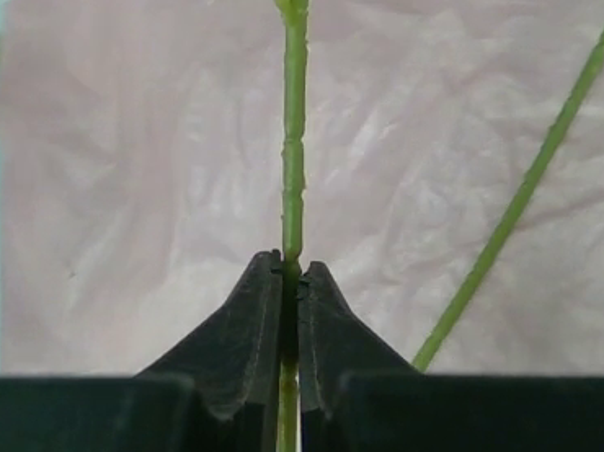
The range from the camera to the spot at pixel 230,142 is 0.32 meters.
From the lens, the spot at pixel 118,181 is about 0.35 meters away.
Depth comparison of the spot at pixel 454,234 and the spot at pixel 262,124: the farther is the spot at pixel 262,124.
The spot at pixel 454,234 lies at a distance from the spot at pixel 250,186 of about 0.10 meters.
